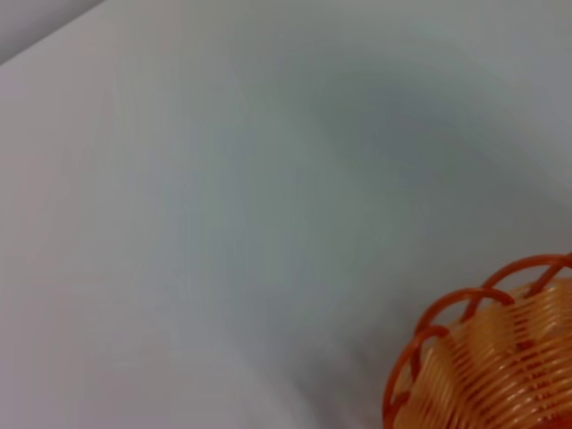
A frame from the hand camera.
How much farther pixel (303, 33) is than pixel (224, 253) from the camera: 0.055 m.
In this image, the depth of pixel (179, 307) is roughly 0.236 m.
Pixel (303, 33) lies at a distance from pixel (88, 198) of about 0.145 m.
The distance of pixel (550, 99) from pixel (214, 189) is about 0.175 m.
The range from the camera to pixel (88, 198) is 0.261 m.
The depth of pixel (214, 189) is 0.261 m.
